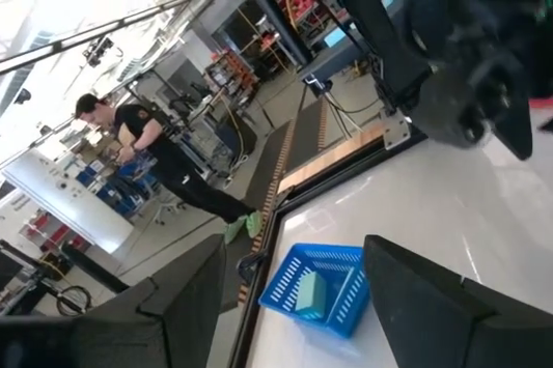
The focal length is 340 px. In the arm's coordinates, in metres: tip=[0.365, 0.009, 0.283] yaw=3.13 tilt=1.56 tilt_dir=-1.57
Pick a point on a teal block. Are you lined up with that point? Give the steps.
Teal block: at (313, 292)
Going straight down, the gripper lands: below the picture
Error right in the picture ≈ -0.113 m
Error up in the picture ≈ 0.298 m
Picture right, in the arm's axes = (cos(yaw), sin(yaw)) = (cos(3.13), sin(3.13)) = (-1.000, 0.012)
Picture up, in the arm's axes = (-sin(yaw), cos(yaw)) = (-0.012, -1.000)
Move = error right × picture right + error up × picture up = -0.113 × (-1.000, 0.012) + 0.298 × (-0.012, -1.000) = (0.109, -0.299) m
Target = tip + move = (0.365, 0.009) + (0.109, -0.299) = (0.474, -0.290) m
Length of the move = √(0.109² + (-0.299)²) = 0.318 m
Lined up (within 0.02 m)? 0.318 ≥ 0.02, so no
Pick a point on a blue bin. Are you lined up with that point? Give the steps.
Blue bin: at (287, 293)
Going straight down, the gripper lands: below the picture
Error right in the picture ≈ -0.161 m
Error up in the picture ≈ 0.338 m
Picture right, in the arm's axes = (cos(yaw), sin(yaw)) = (cos(3.13), sin(3.13)) = (-1.000, 0.012)
Picture up, in the arm's axes = (-sin(yaw), cos(yaw)) = (-0.012, -1.000)
Move = error right × picture right + error up × picture up = -0.161 × (-1.000, 0.012) + 0.338 × (-0.012, -1.000) = (0.157, -0.340) m
Target = tip + move = (0.365, 0.009) + (0.157, -0.340) = (0.522, -0.331) m
Length of the move = √(0.157² + (-0.340)²) = 0.374 m
Lined up (within 0.02 m)? 0.374 ≥ 0.02, so no
